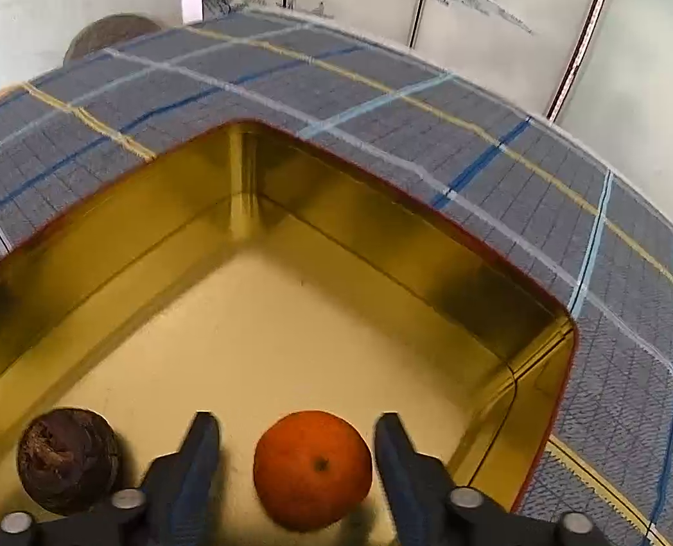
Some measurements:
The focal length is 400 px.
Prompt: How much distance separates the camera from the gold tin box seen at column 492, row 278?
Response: 5.7 inches

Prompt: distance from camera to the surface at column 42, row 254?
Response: 4.7 inches

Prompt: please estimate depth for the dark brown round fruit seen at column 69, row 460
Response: 3.5 inches

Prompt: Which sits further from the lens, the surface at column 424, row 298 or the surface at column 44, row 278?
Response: The surface at column 424, row 298

